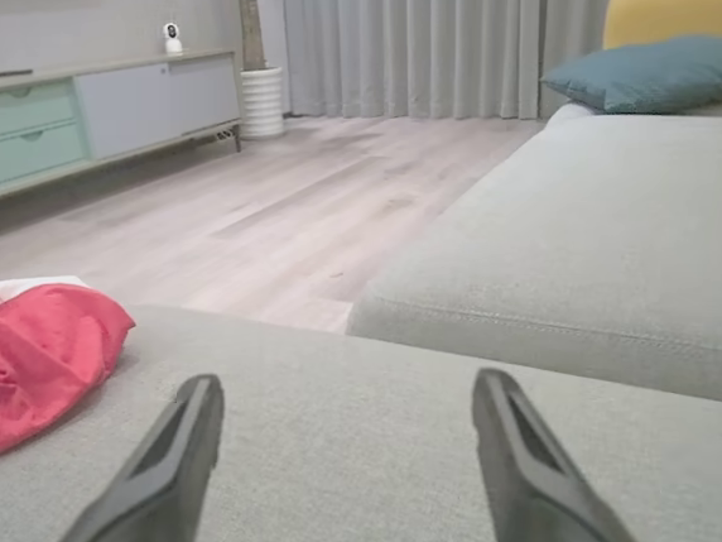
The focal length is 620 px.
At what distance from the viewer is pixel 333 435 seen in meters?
0.38

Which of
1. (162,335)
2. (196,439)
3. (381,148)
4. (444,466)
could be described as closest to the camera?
(196,439)

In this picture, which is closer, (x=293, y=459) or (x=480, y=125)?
(x=293, y=459)

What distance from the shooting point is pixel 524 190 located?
941mm

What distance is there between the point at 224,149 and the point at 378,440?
10.776 ft

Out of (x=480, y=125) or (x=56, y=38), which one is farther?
(x=480, y=125)

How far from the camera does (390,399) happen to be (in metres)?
0.42

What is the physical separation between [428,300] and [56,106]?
7.147 feet

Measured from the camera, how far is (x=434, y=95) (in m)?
3.97

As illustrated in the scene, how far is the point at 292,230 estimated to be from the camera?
80.80 inches

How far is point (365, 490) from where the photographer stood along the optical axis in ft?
1.08

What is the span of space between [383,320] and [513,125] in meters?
3.10

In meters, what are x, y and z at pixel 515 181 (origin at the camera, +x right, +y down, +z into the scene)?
(0.242, -0.139, 1.009)

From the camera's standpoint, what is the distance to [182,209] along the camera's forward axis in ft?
7.81

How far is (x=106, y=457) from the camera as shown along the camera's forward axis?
37.4cm

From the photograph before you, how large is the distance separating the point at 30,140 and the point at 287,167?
3.578ft

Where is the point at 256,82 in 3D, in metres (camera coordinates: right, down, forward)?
(-0.577, -1.025, 3.532)

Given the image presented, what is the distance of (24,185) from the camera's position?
89.12 inches

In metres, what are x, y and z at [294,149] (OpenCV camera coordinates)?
(-0.354, -0.631, 3.357)

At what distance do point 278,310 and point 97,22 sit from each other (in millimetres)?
2132

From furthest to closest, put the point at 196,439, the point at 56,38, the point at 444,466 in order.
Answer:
the point at 56,38, the point at 444,466, the point at 196,439

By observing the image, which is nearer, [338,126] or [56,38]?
[56,38]

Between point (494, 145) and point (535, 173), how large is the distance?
2128mm
